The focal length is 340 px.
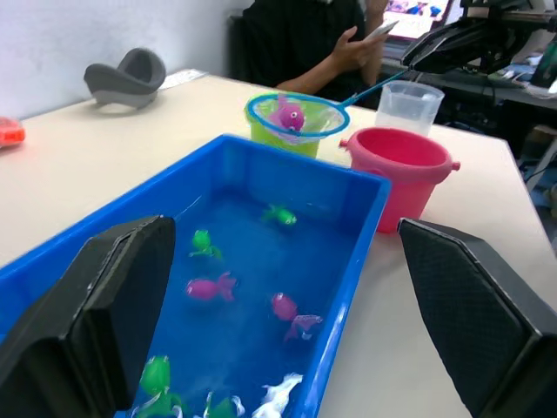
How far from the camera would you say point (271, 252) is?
0.304m

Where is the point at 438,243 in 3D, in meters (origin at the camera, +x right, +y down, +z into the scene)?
(0.036, 0.008, 0.076)

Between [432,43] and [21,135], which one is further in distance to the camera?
[21,135]

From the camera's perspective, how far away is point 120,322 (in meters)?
0.058

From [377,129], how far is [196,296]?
254 millimetres

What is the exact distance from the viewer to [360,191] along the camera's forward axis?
12.39 inches

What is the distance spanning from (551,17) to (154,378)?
37.3 centimetres

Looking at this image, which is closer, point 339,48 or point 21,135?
point 21,135

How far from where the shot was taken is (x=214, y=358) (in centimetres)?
21.0

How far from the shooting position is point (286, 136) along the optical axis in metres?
0.380

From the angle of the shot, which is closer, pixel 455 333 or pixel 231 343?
pixel 455 333

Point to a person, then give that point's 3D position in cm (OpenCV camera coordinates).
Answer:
[323,43], at (13.2, -47.7, 98.8)

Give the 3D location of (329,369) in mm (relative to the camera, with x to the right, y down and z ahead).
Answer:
(24, 76, 159)

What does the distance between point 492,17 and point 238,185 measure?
0.266 m

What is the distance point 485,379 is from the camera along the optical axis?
0.202 ft

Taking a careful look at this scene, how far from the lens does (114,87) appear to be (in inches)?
22.15

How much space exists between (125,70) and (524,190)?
27.90 inches

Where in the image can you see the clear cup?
(410,105)

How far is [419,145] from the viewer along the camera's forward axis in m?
0.357
